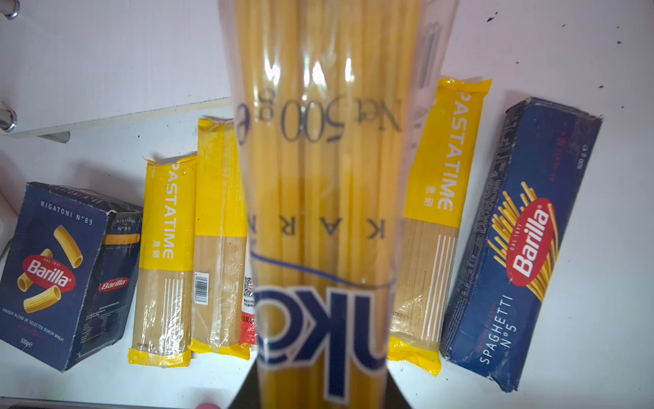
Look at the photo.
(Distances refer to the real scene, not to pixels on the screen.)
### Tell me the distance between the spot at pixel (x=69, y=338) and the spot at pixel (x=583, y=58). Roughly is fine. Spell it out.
Sixty-eight centimetres.

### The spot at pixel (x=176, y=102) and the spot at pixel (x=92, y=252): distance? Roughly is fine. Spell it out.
Twenty-one centimetres.

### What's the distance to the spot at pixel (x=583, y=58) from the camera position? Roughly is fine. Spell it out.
Twenty-six centimetres.

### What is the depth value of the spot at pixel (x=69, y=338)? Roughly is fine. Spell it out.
Twenty-nine centimetres.

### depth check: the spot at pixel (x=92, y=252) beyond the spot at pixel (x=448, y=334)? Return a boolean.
True

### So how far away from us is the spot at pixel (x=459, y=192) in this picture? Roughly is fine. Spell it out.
Twenty-five centimetres.

